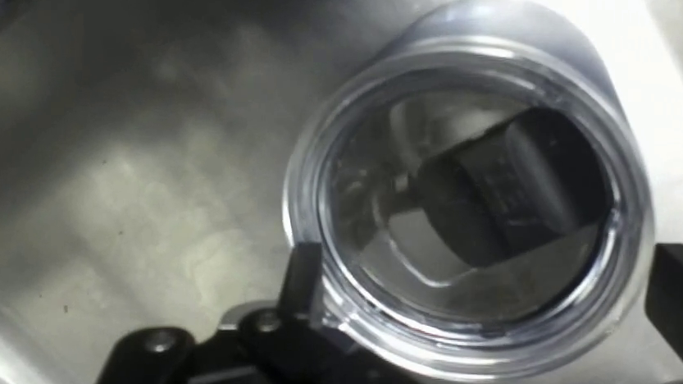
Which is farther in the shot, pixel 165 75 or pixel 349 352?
pixel 165 75

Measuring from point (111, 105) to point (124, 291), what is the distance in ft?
0.275

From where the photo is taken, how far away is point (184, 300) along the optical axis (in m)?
0.276

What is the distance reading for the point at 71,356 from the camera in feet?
0.930

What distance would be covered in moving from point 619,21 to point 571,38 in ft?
0.076

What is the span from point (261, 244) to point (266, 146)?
4.4 centimetres

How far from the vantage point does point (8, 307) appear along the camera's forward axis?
0.274 metres

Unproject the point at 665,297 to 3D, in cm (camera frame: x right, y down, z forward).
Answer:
(8.2, 2.7, 14.8)

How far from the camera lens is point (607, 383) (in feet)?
0.919

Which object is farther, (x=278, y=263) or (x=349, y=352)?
(x=278, y=263)

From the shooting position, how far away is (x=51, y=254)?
0.268m

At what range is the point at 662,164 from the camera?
24.8 centimetres

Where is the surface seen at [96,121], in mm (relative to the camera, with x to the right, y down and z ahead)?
(-98, -28, 250)

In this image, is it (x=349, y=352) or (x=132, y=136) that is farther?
(x=132, y=136)

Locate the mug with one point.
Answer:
(485,28)

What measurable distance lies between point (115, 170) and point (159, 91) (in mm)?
39

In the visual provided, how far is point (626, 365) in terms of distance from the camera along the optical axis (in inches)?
10.88

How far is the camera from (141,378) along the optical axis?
0.323 ft
